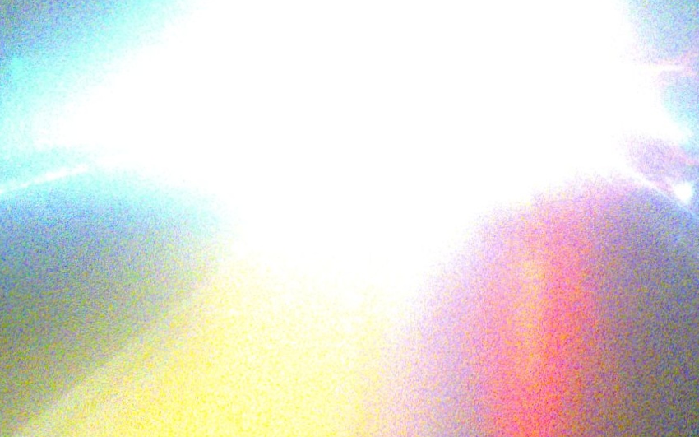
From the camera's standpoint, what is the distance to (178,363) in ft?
47.5

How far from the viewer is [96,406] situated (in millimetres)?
12618

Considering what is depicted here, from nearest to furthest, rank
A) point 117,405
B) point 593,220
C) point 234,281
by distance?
point 117,405
point 234,281
point 593,220

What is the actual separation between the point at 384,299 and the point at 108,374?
12038mm

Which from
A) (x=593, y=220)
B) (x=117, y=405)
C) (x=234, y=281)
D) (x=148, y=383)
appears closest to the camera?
(x=117, y=405)

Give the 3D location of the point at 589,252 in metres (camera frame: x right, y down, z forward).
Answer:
(2.17, 0.31, 25.54)

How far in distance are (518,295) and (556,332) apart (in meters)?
0.47

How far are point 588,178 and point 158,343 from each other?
35.0 feet

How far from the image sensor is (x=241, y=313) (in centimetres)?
1710

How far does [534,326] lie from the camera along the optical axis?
25.4 meters

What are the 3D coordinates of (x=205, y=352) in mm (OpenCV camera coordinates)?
(-749, 696, 14876)

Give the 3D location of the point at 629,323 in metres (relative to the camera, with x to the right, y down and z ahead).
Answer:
(2.52, 0.94, 25.35)

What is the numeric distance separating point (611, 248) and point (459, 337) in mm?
1593

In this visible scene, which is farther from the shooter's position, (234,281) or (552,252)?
(552,252)

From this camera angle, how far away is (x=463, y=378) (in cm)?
2548

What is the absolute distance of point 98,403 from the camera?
12.7 meters

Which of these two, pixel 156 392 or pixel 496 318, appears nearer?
pixel 156 392

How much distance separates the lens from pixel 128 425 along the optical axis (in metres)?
11.8

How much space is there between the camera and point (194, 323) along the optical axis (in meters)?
16.4

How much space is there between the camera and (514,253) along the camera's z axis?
2547cm

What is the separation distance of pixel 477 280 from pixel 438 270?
0.36m

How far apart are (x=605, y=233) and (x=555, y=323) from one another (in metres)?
0.93

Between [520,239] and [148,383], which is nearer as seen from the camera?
[148,383]
